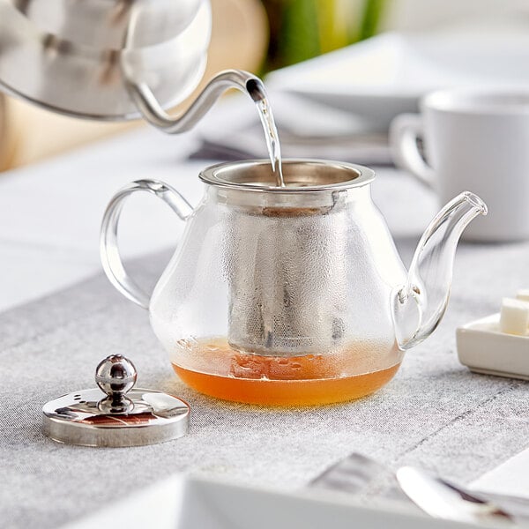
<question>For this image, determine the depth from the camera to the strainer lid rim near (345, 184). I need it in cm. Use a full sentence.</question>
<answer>The image puts the strainer lid rim near (345, 184) at a depth of 77.0cm.</answer>
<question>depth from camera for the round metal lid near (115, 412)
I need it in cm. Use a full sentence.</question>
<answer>The round metal lid near (115, 412) has a depth from the camera of 74.7cm.</answer>
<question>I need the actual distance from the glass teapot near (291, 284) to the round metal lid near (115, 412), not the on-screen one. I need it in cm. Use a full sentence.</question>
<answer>The glass teapot near (291, 284) and the round metal lid near (115, 412) are 9.6cm apart.</answer>
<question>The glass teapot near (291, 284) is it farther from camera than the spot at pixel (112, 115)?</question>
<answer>no</answer>
